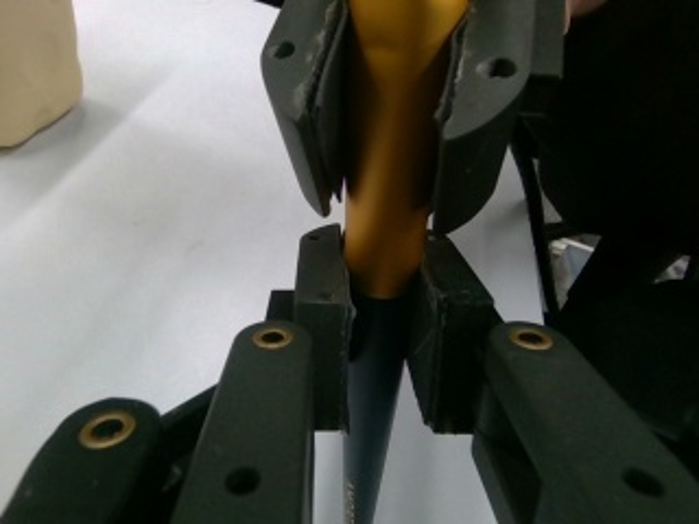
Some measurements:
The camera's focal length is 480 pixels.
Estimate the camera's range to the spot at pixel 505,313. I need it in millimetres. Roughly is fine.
278mm
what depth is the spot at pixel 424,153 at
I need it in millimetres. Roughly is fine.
81mm
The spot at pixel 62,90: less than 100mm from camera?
No
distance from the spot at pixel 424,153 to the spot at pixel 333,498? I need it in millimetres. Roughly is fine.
157mm
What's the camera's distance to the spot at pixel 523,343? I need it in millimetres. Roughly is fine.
76mm
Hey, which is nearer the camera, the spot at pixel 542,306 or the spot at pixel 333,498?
The spot at pixel 333,498
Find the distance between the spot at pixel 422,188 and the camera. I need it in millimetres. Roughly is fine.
85mm
